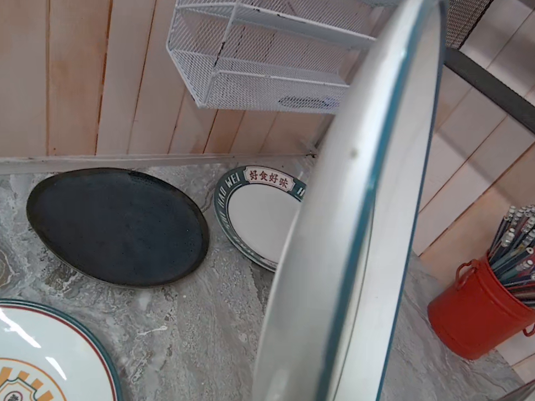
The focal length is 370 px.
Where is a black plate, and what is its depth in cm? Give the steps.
Pixel: (114, 220)
Opposite edges: (27, 205), (207, 246)
Size in the image = sqrt((207 - 27)^2 + (246 - 205)^2) = 185 px
Actual size ≈ 19.8 cm
Depth = focal length * actual size / size in the image = 370 * 19.8 / 185 = 39.6 cm
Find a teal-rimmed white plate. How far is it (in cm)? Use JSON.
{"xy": [258, 196], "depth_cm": 56.9}
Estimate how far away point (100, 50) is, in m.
0.46
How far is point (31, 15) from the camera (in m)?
0.40
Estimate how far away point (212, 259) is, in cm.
45.8
